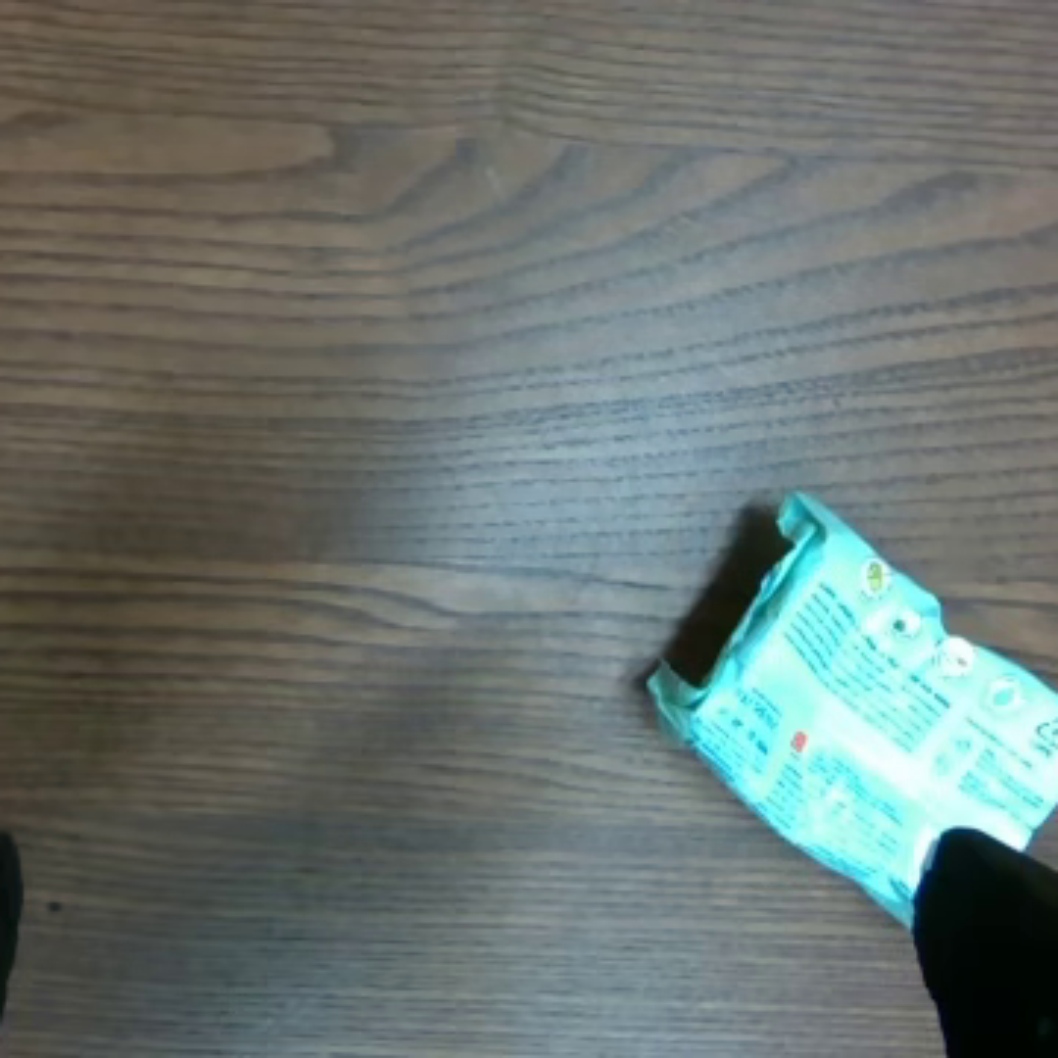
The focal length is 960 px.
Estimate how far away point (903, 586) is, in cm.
24.7
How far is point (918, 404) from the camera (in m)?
0.274
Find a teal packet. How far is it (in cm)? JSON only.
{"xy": [877, 730], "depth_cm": 25.0}
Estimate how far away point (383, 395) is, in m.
0.267
